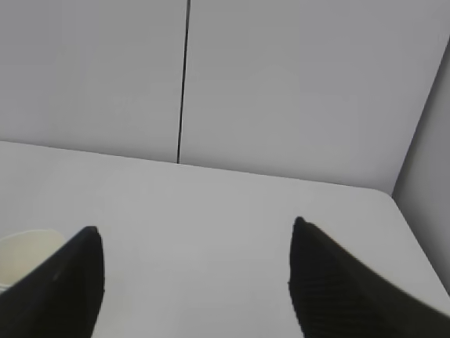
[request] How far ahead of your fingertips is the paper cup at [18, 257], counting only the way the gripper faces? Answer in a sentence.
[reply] Ignoring sideways offset, the paper cup at [18, 257] is ahead of the fingertips along the gripper's pointing direction by 0.206 m.
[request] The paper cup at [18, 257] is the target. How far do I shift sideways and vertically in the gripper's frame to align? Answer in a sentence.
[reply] It's 0.167 m to the left and 0.156 m down in the gripper's frame.
